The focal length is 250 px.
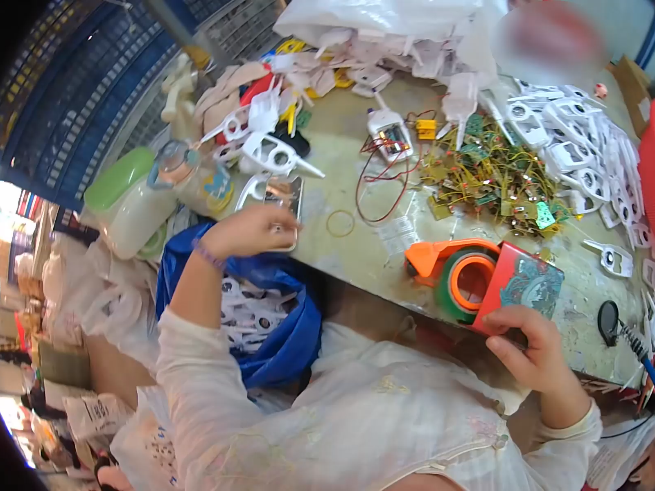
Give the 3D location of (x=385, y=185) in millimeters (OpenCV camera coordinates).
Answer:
(100, -104, 419)

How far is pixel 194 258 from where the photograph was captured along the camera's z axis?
0.911ft

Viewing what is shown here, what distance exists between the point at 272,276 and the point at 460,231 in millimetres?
339

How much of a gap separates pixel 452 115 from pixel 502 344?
38.2 cm

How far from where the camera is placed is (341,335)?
0.492m

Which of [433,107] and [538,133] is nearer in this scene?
[538,133]

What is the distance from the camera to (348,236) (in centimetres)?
41.6

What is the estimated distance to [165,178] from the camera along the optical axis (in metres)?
0.373

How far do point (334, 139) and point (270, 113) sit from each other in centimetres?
14.1

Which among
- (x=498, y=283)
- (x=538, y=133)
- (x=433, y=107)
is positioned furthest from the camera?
(x=433, y=107)

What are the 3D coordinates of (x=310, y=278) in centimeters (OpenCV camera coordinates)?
(-3.8, 7.1, 53.9)

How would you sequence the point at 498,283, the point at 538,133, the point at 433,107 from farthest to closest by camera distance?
the point at 433,107
the point at 538,133
the point at 498,283

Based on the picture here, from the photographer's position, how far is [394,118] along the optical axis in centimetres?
40.2

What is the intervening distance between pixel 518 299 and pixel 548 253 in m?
0.170

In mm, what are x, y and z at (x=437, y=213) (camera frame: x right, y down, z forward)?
(176, -53, 378)

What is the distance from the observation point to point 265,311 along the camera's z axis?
520 mm

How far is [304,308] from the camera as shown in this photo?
0.443 meters

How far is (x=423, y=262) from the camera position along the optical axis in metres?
0.301

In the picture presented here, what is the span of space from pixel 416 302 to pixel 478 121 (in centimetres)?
35.9

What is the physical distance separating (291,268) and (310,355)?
18.9 cm

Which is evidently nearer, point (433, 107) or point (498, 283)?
point (498, 283)

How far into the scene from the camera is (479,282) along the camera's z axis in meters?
0.337
